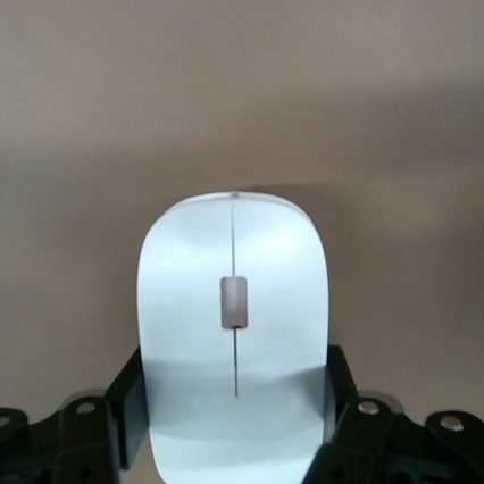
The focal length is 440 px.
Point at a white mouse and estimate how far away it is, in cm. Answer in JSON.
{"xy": [232, 273], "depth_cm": 12.3}
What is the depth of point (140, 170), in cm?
15.3
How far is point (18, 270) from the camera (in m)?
0.160
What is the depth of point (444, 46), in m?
0.146
